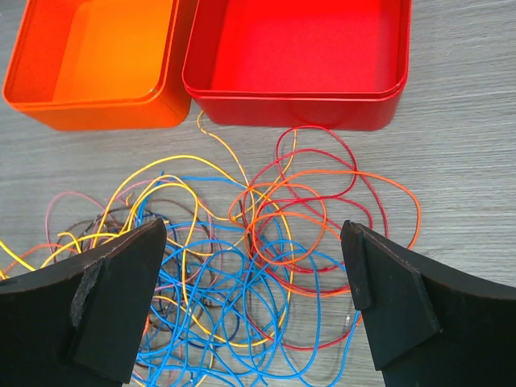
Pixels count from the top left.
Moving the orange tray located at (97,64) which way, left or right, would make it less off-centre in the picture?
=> right
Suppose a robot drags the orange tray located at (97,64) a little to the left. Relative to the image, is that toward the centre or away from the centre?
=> away from the centre
